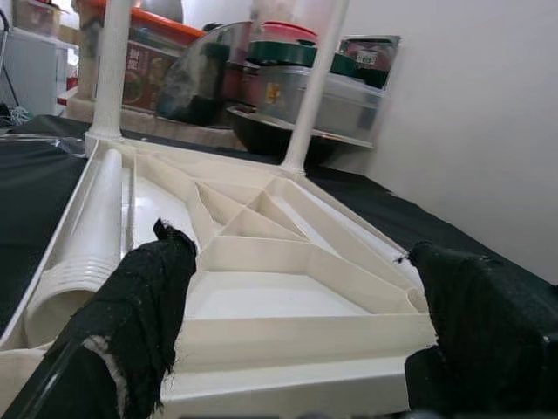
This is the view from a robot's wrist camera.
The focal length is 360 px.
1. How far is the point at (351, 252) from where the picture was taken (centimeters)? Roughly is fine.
~42 centimeters.
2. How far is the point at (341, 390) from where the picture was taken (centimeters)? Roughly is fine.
~19 centimeters.
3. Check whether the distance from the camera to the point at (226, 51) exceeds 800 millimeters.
Yep.
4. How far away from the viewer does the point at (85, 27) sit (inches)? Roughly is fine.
~40 inches.
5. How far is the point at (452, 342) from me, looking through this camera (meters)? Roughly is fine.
~0.08 meters.
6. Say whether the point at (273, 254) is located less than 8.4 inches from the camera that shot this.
Nope.
